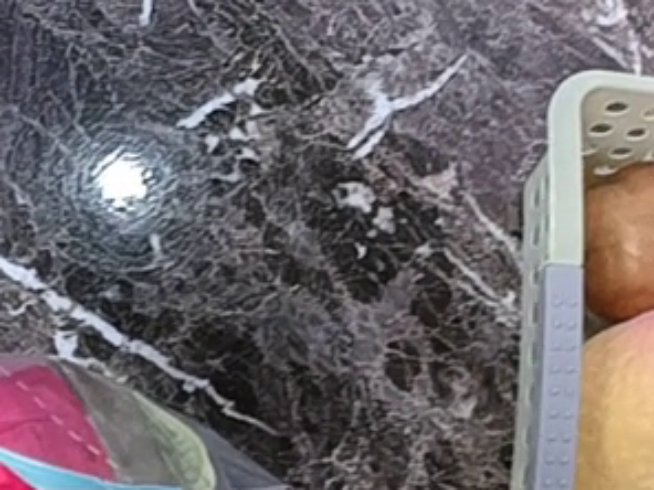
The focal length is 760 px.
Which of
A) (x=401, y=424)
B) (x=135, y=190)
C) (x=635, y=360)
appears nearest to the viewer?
(x=635, y=360)

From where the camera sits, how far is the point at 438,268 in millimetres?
299

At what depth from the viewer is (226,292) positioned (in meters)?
0.293

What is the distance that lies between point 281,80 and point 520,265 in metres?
0.126

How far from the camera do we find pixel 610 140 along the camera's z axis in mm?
261

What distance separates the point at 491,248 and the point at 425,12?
0.111m

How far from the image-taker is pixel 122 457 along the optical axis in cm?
15.9

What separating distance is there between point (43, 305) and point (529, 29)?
245 millimetres

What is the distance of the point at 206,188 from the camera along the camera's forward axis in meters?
0.304

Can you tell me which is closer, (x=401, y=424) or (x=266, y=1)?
(x=401, y=424)

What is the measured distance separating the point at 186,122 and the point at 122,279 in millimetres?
72

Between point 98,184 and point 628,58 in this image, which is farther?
point 628,58

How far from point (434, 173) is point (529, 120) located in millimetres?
51

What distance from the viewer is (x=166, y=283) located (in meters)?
0.292

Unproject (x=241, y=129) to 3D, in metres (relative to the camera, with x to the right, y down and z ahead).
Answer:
(-0.035, -0.048, 0.312)

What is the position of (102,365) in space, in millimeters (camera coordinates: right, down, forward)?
(-86, 47, 282)

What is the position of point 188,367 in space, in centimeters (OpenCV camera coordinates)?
(-5.2, 4.7, 28.4)

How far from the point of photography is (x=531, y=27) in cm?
33.2

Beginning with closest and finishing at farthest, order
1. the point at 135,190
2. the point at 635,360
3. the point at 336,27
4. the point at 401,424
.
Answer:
the point at 635,360 → the point at 401,424 → the point at 135,190 → the point at 336,27

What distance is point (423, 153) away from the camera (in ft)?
1.025

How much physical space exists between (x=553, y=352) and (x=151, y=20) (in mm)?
226

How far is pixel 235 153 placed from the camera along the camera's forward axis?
30.8 cm

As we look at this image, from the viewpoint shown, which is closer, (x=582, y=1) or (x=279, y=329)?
(x=279, y=329)
